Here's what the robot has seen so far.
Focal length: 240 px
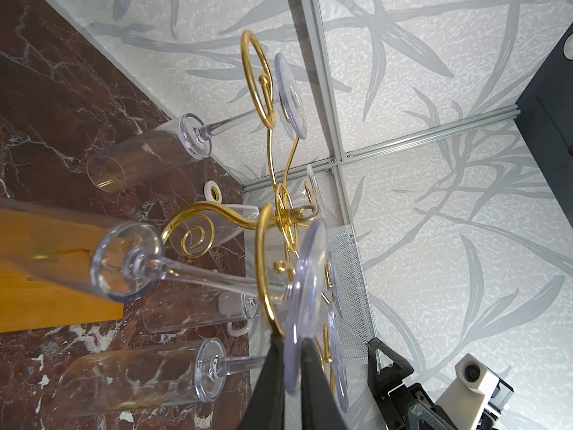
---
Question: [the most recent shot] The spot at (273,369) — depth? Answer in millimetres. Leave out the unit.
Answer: 74

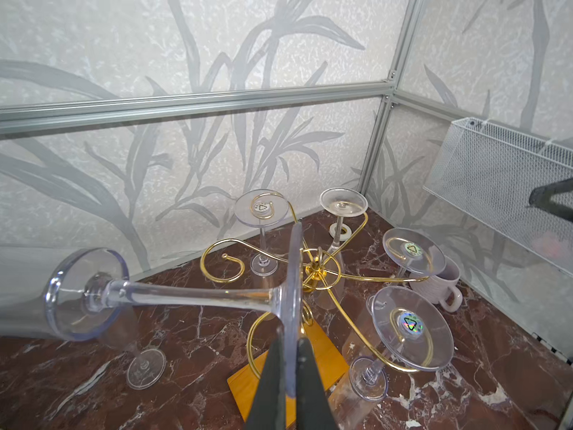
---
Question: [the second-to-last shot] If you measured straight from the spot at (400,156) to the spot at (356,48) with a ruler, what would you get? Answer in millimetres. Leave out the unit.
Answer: 424

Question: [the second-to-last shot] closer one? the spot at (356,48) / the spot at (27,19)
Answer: spot at (27,19)

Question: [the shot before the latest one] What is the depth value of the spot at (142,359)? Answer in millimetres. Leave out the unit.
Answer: 219

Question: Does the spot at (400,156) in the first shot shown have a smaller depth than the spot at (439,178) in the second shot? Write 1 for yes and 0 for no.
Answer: 0

